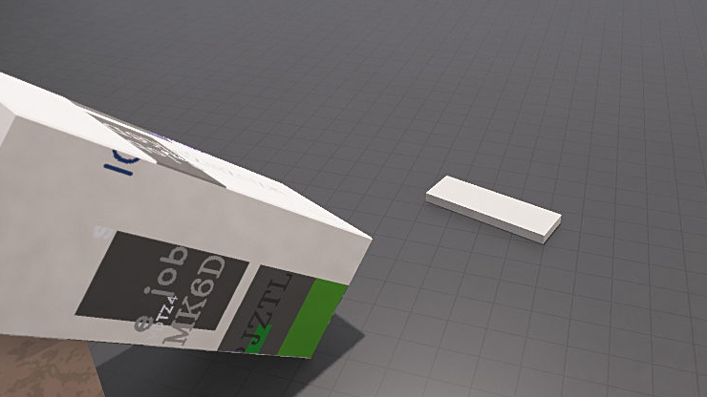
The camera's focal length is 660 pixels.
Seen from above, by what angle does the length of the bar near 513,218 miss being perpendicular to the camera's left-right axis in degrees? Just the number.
52

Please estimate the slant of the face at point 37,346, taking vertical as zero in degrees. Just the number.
89

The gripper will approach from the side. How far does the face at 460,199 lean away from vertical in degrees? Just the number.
88

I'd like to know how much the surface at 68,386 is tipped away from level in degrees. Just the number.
90

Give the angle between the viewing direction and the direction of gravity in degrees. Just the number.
57

